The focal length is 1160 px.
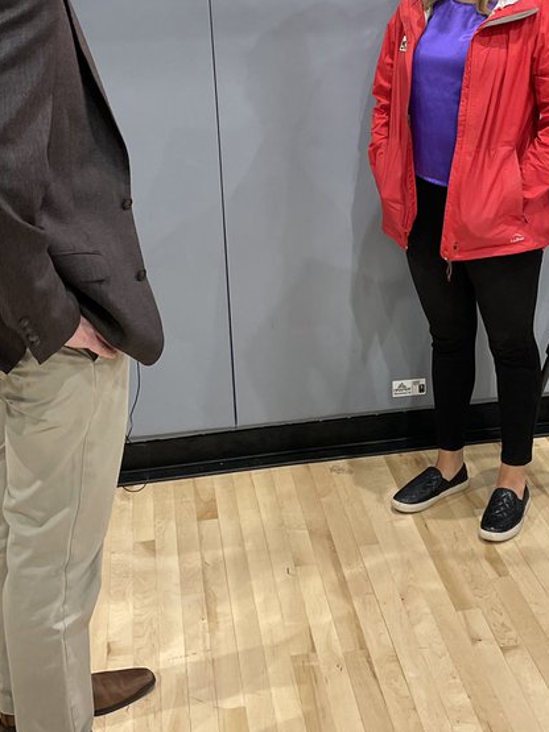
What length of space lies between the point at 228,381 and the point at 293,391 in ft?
0.60

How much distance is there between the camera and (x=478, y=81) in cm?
256

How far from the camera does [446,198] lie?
271 cm

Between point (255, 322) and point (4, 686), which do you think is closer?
point (4, 686)

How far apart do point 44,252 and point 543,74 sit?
4.59 feet

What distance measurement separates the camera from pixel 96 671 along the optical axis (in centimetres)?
252

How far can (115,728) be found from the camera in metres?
2.38

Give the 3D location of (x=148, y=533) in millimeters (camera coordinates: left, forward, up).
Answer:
(312, 3040, -412)

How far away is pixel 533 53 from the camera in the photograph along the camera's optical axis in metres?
2.57

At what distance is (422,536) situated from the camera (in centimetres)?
292

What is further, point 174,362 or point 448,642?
point 174,362

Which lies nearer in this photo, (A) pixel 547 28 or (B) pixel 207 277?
(A) pixel 547 28

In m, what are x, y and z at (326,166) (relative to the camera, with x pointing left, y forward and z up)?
(-0.14, 3.03, 0.53)

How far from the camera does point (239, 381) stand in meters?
3.22

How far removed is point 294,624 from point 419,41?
135 centimetres

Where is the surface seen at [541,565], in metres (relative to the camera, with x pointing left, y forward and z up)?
(-0.63, 2.77, -0.46)

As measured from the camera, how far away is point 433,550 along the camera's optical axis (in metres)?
2.86

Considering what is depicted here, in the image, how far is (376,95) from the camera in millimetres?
2806

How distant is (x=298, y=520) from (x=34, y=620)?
1170mm

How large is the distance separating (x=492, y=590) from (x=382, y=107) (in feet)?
3.82

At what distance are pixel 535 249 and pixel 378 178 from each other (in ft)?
1.39
